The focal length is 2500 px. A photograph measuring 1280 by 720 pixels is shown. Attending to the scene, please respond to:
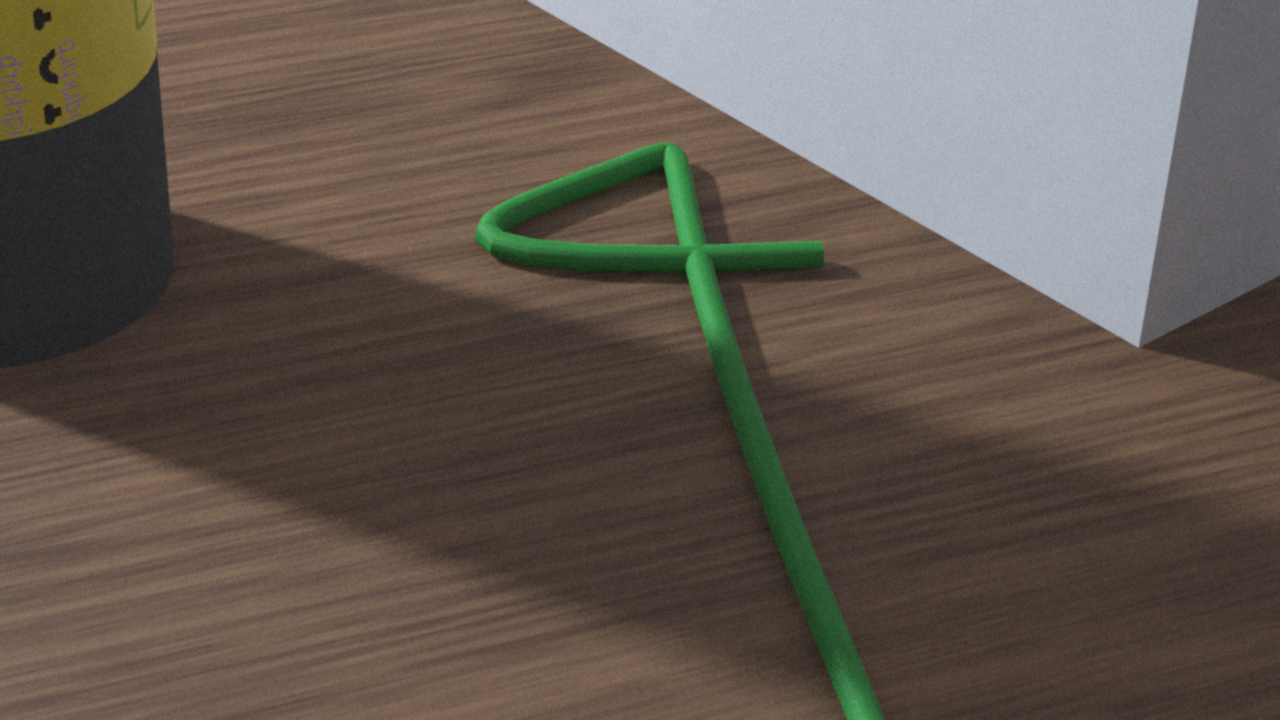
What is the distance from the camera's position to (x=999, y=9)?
15.96 inches

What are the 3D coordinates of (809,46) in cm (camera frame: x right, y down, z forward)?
(3.0, -5.6, 44.5)

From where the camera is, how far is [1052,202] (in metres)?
0.411

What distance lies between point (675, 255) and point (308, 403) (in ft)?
0.230

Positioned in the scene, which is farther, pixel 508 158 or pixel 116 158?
pixel 508 158

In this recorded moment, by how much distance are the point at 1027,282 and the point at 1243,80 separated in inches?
2.06

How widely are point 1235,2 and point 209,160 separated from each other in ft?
0.599

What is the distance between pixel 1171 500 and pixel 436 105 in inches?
6.57

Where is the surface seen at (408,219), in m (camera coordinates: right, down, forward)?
(-0.040, -0.024, 0.434)

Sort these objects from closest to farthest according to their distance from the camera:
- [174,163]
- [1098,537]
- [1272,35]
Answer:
[1098,537] → [1272,35] → [174,163]

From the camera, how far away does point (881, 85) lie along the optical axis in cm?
43.4

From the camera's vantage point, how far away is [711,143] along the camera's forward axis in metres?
0.460

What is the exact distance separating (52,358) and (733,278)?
0.113 metres

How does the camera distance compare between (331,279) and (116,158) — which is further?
(331,279)

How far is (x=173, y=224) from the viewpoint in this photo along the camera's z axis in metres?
0.430

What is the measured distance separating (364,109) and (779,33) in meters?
0.079

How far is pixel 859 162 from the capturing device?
445 mm

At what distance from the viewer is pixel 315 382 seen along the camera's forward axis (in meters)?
0.391

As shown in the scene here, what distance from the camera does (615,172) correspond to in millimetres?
443

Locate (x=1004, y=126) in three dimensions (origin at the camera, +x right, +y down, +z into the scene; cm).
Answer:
(6.0, -3.9, 41.4)

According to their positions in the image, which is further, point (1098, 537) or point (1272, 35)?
point (1272, 35)

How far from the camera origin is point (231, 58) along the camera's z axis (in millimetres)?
482

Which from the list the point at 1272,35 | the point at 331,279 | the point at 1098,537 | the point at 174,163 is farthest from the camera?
the point at 174,163
